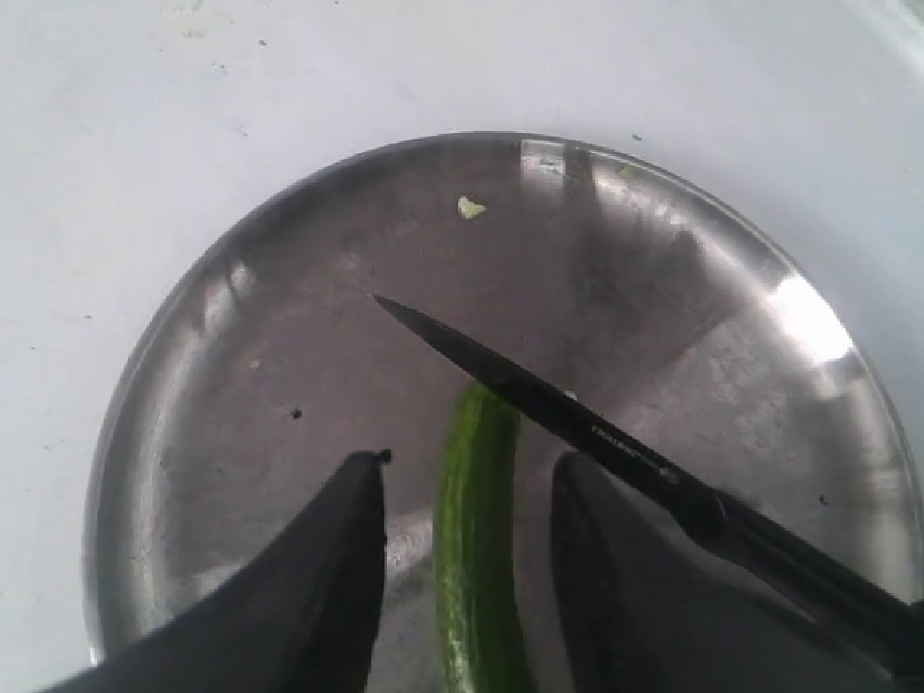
What is the Euclidean distance from the gripper fingertips to the small pale green scrap at (469, 210) in millimeters?

171 mm

How far ahead, along the approach direction, is the vegetable at (477, 565) from the gripper fingers in millimeters?

65 mm

What left-right and up-down translation of the end effector aligns it with the vegetable at (477, 565), leaving depth alone in millimeters?

right 3 mm and down 67 mm

